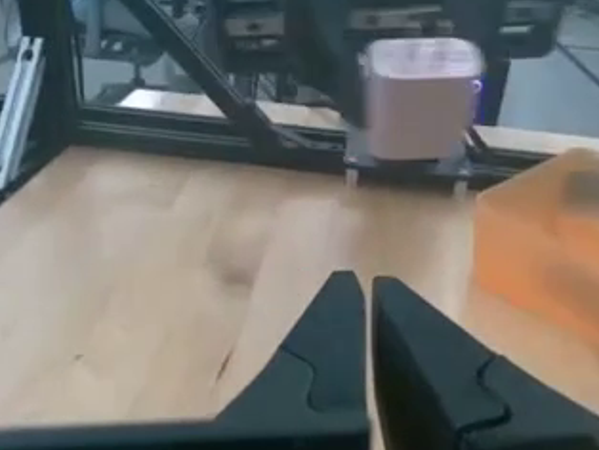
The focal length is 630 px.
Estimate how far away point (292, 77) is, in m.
0.325
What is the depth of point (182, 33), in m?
0.590
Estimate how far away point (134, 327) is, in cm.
40.5
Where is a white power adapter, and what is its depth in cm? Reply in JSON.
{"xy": [424, 69], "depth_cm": 24.6}
